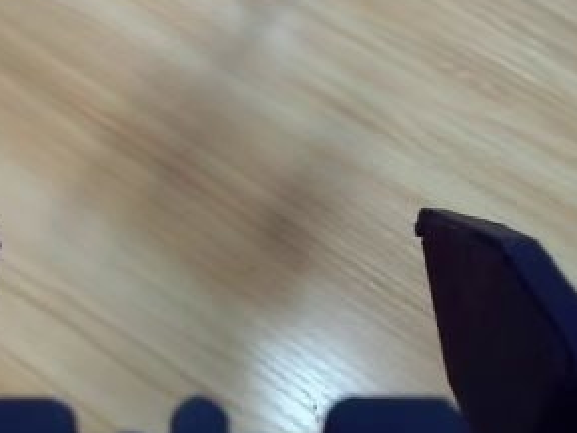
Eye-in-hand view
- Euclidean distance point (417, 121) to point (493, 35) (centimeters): 5.1
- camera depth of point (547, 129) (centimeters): 28.4
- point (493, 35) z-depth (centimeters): 28.7
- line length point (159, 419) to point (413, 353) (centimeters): 11.6
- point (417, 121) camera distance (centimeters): 28.0
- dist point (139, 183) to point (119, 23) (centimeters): 7.6
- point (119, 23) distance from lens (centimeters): 27.4
